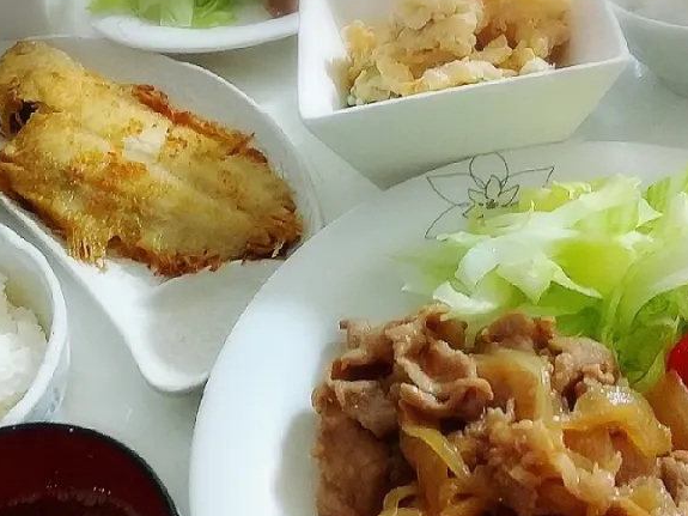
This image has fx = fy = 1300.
Find the real distance, not the image one, between the fried flounder fillet at (127, 168) and the square white bowl at (468, 105).
(a) 9.8 in (b) 5.9 in
(b) 5.9 in
The fried flounder fillet at (127, 168) or the square white bowl at (468, 105), which one's closer?
(a) the fried flounder fillet (b) the square white bowl
(b) the square white bowl
